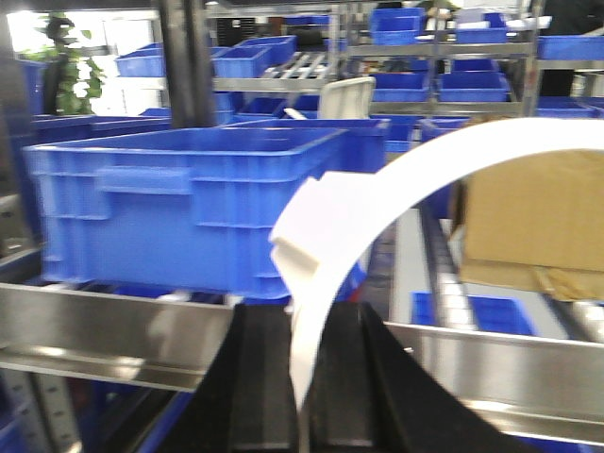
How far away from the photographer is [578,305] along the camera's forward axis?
0.53m

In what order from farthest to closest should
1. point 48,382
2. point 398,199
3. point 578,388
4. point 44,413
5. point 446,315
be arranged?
point 44,413 → point 48,382 → point 446,315 → point 578,388 → point 398,199

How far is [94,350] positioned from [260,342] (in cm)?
49.5

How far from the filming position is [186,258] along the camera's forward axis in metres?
0.54

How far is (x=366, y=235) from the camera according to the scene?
4.12 inches

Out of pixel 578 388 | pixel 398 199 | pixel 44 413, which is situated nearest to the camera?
pixel 398 199

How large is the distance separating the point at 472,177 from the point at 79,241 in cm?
47.7

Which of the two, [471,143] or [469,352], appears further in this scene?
[469,352]

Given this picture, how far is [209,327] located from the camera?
493 millimetres

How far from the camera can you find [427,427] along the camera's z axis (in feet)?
0.23

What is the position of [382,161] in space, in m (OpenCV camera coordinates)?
(0.159, -0.098, 0.896)

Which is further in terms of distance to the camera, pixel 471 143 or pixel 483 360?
pixel 483 360

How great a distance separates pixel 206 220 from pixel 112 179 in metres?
0.11

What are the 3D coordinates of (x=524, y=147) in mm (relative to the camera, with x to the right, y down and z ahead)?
(51, -15, 107)

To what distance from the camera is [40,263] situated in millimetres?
630

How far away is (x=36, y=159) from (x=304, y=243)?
0.54 m

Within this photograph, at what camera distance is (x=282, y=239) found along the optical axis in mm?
121

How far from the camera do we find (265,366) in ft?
0.29

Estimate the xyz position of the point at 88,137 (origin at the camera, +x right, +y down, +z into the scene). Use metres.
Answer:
(-0.435, -0.156, 0.977)

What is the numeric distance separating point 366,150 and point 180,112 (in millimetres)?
383

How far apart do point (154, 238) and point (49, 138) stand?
0.56 m

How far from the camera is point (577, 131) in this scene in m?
0.10

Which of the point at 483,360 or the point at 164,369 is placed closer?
the point at 483,360
